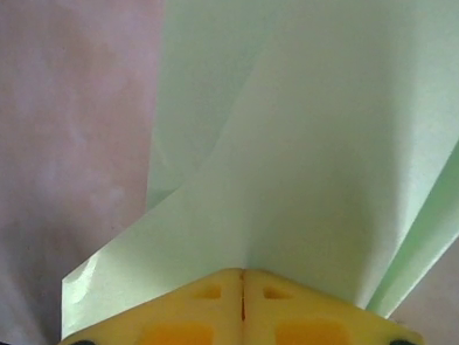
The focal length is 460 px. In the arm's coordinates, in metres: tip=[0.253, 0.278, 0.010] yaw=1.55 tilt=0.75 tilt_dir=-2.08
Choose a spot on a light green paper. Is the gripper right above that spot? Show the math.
Light green paper: at (355, 103)
Going straight down, the gripper lands at: (246, 291)
Gap right in the image ~ 0.023 m
Gap up in the image ~ 0.040 m
Image right, in the arm's axes = (cos(yaw), sin(yaw)) = (cos(1.55), sin(1.55)) = (0.021, 1.000)
Image up, in the arm's axes = (-sin(yaw), cos(yaw)) = (-1.000, 0.021)
Move = gap right * image right + gap up * image up = 0.023 * (0.021, 1.000) + 0.040 * (-1.000, 0.021) = (-0.040, 0.024) m
Goal = tip + move = (0.253, 0.278) + (-0.040, 0.024) = (0.213, 0.302) m
Distance to move = sqrt((-0.040)**2 + 0.024**2) = 0.047 m
Lined up (within 0.02 m)? 0.047 >= 0.02, so no
